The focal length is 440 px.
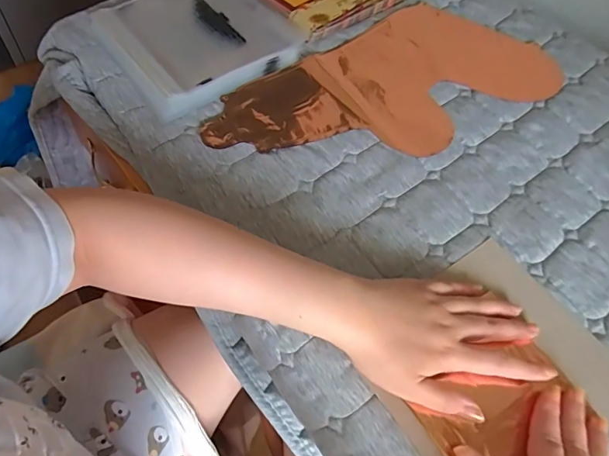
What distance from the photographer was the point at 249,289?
0.344 metres

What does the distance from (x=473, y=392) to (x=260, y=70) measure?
413mm

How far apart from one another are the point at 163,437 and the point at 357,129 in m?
0.435

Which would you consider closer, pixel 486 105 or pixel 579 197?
pixel 579 197

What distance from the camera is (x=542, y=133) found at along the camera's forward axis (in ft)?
1.826

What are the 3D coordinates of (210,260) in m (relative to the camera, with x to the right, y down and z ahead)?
(-0.074, 0.024, 0.334)

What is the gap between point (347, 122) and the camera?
0.521 m

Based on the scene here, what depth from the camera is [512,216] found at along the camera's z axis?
1.617ft

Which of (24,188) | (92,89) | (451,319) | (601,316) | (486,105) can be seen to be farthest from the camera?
(486,105)

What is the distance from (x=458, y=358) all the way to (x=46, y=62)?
23.85 inches

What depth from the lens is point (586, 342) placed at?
43.8 cm

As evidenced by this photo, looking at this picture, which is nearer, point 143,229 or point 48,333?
point 143,229

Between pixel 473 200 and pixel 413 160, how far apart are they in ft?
0.241

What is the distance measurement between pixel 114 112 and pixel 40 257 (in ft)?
0.847

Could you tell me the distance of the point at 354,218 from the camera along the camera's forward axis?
467 mm

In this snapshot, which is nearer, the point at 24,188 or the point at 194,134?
the point at 24,188

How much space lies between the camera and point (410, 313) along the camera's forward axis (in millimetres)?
379

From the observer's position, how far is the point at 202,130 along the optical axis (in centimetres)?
48.6

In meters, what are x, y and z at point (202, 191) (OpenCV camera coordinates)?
(-0.109, -0.039, 0.451)

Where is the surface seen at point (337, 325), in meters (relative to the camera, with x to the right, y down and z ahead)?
(0.022, 0.075, 0.356)

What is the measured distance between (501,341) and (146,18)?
1.805 feet

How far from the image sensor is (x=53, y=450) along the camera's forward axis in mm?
283

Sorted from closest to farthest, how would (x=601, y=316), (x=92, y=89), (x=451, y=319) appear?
1. (x=451, y=319)
2. (x=601, y=316)
3. (x=92, y=89)
